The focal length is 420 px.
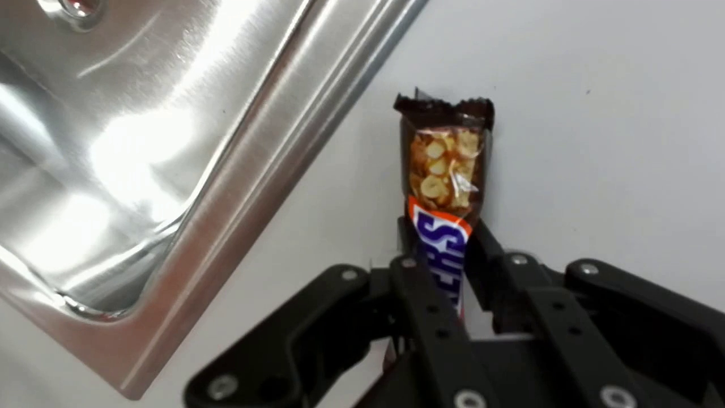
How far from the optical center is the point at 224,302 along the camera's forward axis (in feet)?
0.760

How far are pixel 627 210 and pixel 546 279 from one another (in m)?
0.067

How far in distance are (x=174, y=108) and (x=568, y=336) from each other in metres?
0.296

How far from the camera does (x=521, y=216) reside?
0.170 m

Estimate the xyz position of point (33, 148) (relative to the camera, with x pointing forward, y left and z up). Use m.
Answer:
(0.313, 0.249, 0.043)

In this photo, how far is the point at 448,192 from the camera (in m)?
0.145

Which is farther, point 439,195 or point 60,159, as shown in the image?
point 60,159

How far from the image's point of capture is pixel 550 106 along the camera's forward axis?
15.3 centimetres

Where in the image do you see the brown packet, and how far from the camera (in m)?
(444,165), 0.143 m

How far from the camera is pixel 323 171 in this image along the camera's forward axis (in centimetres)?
18.7

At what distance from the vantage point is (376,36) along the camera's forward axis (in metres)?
0.157

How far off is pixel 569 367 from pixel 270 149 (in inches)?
5.83

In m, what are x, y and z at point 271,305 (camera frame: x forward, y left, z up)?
(0.223, 0.051, -0.053)

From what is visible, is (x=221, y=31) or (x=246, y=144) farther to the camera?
(x=221, y=31)

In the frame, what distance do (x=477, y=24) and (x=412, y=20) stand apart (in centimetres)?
2.4

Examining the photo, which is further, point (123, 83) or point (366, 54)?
point (123, 83)

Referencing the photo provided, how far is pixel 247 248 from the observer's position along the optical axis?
0.212 m

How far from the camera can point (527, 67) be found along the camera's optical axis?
5.94 inches
